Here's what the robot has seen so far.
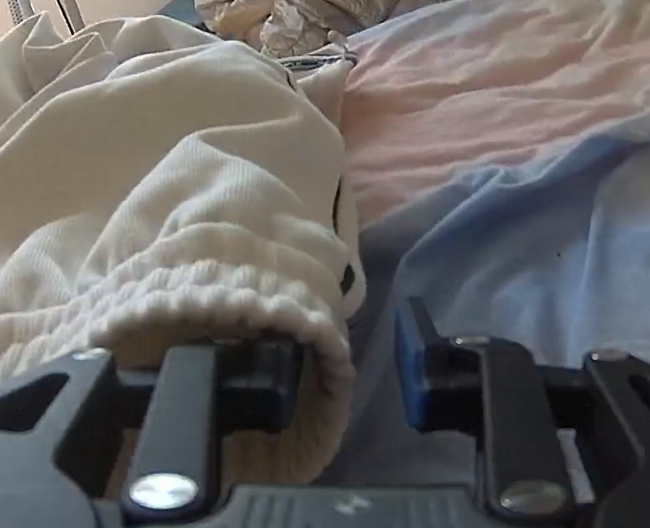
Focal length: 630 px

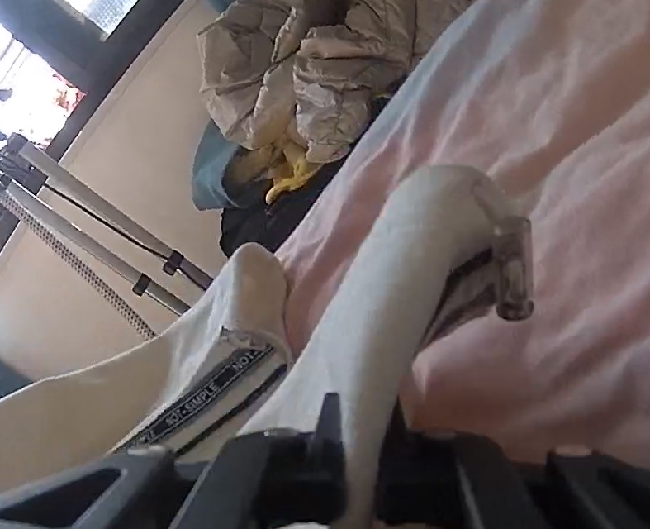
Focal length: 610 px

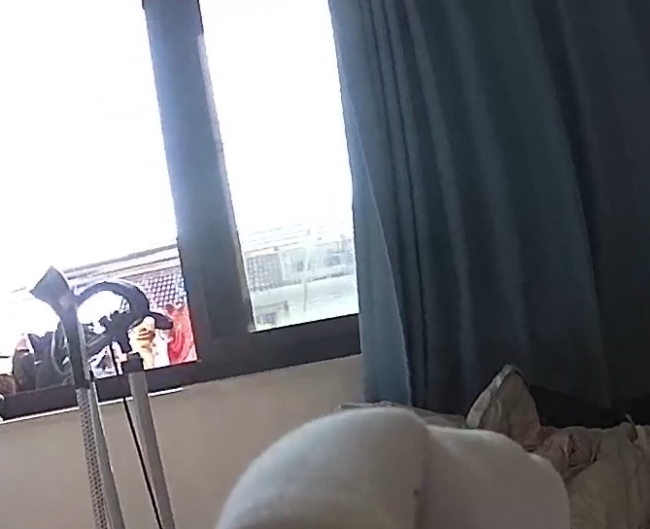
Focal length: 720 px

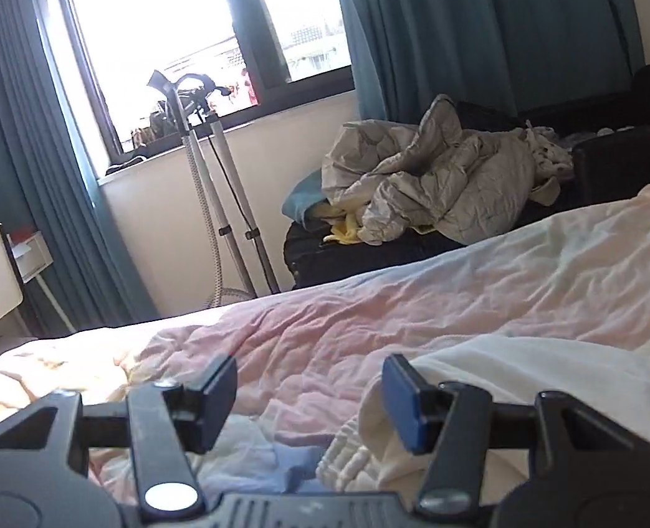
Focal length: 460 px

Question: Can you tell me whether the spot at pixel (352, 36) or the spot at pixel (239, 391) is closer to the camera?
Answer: spot at pixel (239, 391)

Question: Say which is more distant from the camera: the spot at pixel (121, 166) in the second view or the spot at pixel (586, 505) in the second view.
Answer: spot at pixel (121, 166) in the second view

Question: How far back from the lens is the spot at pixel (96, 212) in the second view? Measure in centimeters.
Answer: 120.0

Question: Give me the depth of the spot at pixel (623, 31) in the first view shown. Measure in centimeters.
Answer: 45.1

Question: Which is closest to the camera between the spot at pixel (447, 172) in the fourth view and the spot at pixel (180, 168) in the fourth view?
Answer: spot at pixel (447, 172) in the fourth view

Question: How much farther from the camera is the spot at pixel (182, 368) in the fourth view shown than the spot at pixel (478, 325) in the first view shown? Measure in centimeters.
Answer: 38.5

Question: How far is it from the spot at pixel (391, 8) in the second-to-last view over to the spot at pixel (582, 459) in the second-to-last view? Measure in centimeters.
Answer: 118.0

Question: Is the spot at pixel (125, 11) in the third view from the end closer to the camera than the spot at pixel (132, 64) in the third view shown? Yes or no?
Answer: Yes.

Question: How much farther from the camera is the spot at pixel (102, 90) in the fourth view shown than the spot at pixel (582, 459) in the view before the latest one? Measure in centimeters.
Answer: 72.6

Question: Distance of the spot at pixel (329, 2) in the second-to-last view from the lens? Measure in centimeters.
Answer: 178.2

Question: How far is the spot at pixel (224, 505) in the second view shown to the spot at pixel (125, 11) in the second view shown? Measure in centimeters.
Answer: 177.9

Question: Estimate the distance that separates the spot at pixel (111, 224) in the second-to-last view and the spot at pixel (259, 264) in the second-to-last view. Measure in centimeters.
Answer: 43.5

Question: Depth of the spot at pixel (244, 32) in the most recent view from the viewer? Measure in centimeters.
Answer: 175.1

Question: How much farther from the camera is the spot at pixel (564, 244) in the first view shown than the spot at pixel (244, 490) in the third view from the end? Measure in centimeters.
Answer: 17.6

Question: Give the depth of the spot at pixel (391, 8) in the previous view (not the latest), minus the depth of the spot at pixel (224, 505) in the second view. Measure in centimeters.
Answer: 169.6

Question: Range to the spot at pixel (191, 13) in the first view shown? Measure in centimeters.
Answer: 134.8

